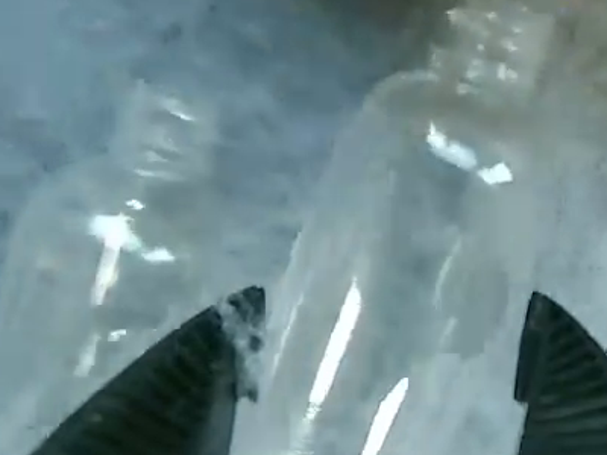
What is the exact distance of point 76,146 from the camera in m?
0.153

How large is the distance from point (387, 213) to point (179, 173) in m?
0.047

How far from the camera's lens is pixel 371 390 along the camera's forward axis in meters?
0.142

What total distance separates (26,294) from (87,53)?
0.057m

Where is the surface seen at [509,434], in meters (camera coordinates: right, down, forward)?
(0.046, 0.046, 0.155)

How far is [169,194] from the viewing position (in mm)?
153

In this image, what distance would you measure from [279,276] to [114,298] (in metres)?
0.039

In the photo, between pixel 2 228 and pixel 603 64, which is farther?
pixel 2 228

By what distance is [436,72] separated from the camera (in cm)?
14.0

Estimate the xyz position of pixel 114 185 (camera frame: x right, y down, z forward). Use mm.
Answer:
(-42, -9, 154)

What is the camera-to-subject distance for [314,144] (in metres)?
0.147

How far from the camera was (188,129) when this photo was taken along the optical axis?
0.149 meters

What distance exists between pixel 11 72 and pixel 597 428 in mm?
133

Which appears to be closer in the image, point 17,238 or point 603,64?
point 603,64

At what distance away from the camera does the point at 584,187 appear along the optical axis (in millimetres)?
142

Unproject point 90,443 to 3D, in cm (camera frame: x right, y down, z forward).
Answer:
(-2.6, 2.7, 8.8)

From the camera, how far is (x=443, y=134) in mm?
142

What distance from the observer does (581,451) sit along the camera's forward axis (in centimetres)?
8.8

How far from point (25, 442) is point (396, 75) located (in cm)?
12.3

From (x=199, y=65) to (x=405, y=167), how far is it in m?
0.049
